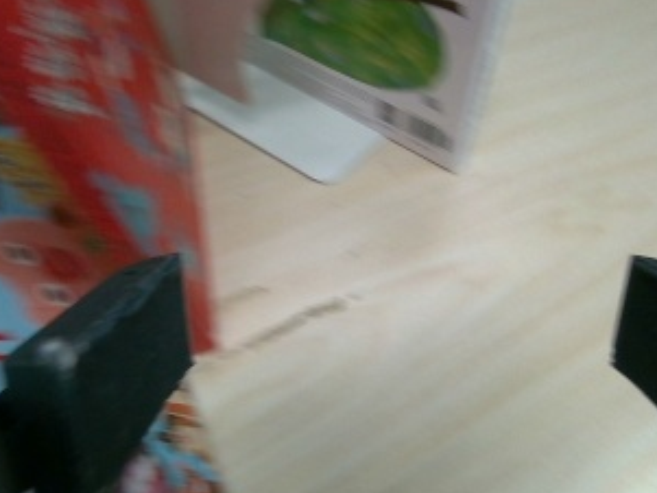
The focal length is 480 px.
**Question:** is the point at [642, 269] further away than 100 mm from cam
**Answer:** no

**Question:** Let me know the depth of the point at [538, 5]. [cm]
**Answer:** Maybe 40.6 cm.

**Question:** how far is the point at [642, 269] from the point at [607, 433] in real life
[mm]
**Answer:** 136 mm

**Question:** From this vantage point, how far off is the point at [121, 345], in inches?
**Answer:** Approximately 2.7 in.

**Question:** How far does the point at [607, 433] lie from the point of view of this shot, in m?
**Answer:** About 0.183 m.

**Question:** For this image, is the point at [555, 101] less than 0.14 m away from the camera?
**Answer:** no

